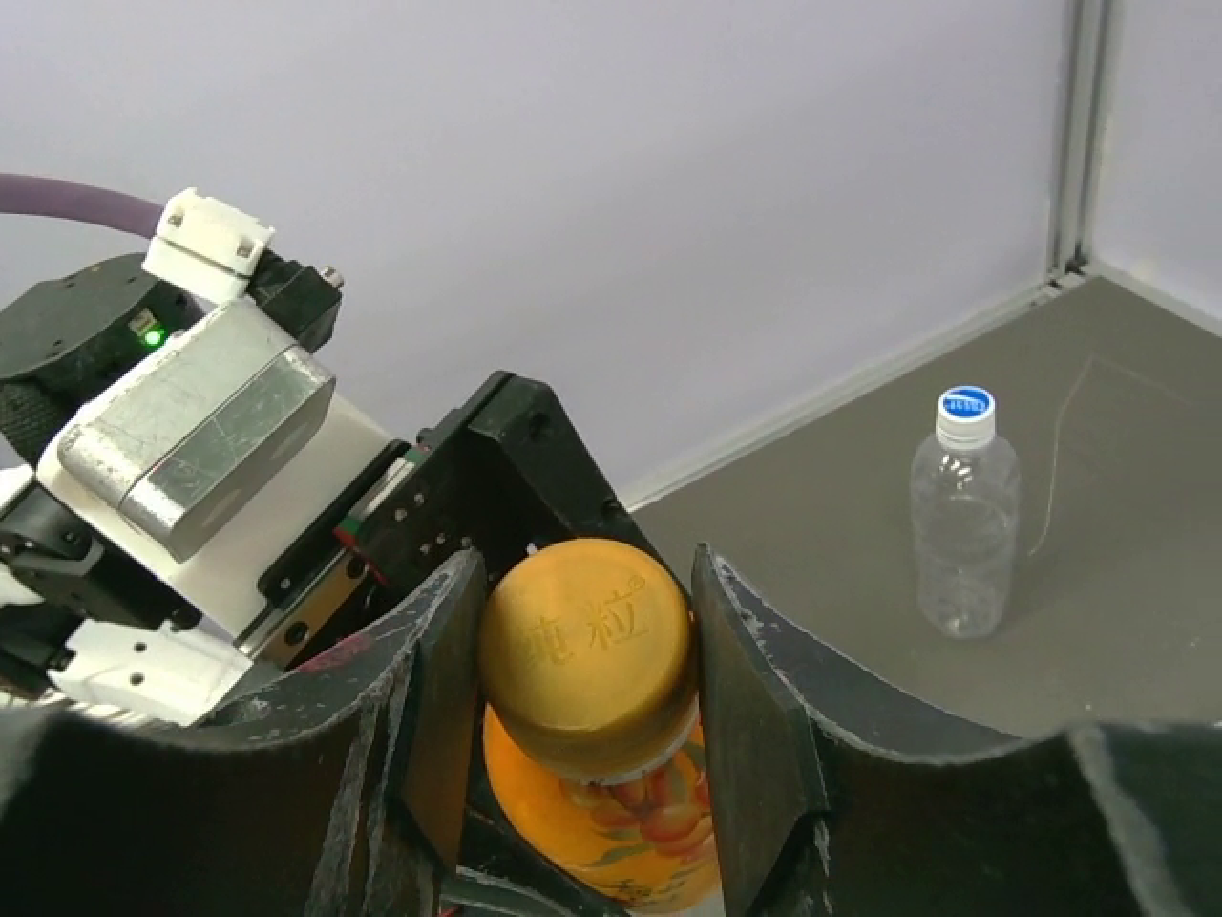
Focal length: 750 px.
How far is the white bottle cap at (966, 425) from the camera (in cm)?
42.9
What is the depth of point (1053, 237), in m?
0.80
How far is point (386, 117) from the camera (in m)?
0.54
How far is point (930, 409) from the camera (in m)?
0.71
